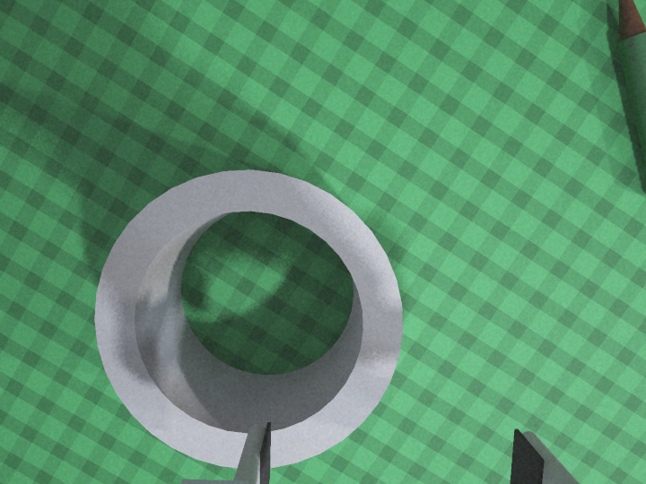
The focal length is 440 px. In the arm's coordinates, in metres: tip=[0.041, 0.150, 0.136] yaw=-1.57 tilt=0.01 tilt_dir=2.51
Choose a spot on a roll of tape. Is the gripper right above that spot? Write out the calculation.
Roll of tape: at (211, 389)
Going straight down, the gripper lands at: (370, 371)
Offset right in the picture ~ -0.065 m
Offset up in the picture ~ 0.001 m
Picture right, in the arm's axes = (cos(yaw), sin(yaw)) = (cos(-1.57), sin(-1.57)) = (0.001, -1.000)
Picture up, in the arm's axes = (-sin(yaw), cos(yaw)) = (1.000, 0.001)
Move = offset right * picture right + offset up * picture up = -0.065 * (0.001, -1.000) + 0.001 * (1.000, 0.001) = (0.001, 0.065) m
New position = tip + move = (0.041, 0.150) + (0.001, 0.065) = (0.042, 0.215) m
Distance to move = sqrt(0.001**2 + 0.065**2) = 0.065 m
Lined up (within 0.02 m)? 0.065 >= 0.02, so no
